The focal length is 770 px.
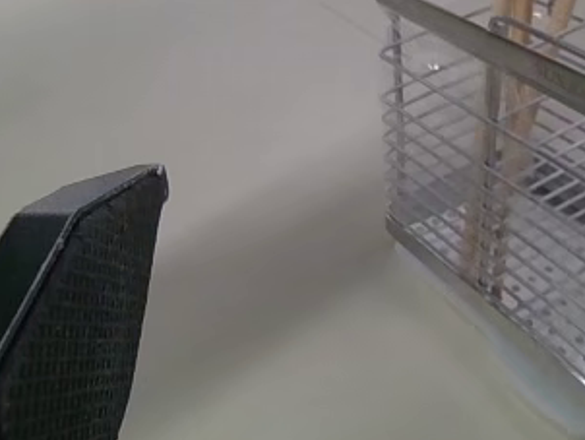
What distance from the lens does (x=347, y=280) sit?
346mm

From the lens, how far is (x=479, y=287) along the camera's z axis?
320mm

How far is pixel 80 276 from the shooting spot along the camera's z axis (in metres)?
0.08

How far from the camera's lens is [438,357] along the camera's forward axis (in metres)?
0.31

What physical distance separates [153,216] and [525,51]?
6.01 inches

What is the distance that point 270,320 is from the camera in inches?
13.09

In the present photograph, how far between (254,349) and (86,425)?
24.7 cm

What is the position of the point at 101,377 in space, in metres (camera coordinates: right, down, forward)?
(-0.020, 0.016, 0.081)

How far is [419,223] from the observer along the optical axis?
1.179 ft

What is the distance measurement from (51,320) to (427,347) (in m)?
0.26

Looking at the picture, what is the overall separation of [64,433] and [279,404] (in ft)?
0.77

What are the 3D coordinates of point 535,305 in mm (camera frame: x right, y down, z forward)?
(95, 33, 301)

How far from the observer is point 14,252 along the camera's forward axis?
0.240ft

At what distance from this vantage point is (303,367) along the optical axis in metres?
0.31

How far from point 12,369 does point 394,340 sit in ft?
0.87

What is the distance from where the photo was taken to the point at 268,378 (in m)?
0.31

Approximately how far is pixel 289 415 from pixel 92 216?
229 mm

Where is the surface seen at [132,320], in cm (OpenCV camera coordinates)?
(-1.9, 1.2, 9.2)
